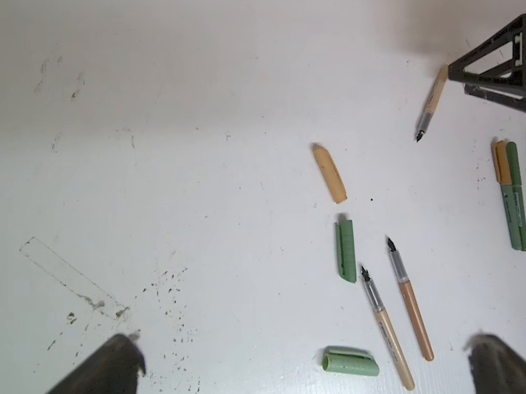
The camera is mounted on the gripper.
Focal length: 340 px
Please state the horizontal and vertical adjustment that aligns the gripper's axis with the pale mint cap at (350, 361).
44 mm right; 213 mm down.
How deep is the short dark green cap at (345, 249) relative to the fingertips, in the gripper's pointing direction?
207 mm.
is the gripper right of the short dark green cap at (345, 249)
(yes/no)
No.
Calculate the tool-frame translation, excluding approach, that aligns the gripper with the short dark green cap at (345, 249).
43 mm right; 140 mm down.
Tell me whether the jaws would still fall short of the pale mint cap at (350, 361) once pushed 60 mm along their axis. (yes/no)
Yes.
